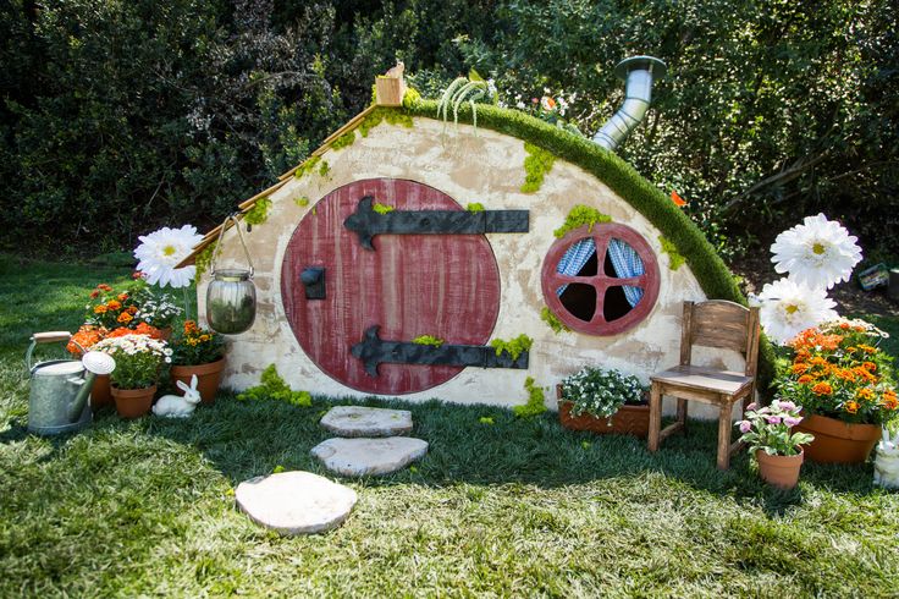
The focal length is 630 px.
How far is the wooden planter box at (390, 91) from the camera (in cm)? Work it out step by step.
Endpoints: (374, 87), (406, 87)
Real span: about 22.7 cm
Span in the image = 406 - 374 = 32 px
Depth = focal length * real span / span in the image = 630 * 22.7 / 32 = 446.9 cm
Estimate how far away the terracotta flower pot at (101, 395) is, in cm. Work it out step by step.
Endpoints: (98, 376), (103, 409)
Real span: about 24.9 cm
Span in the image = sqrt((103 - 98)^2 + (409 - 376)^2) = 33 px
Depth = focal length * real span / span in the image = 630 * 24.9 / 33 = 475.4 cm
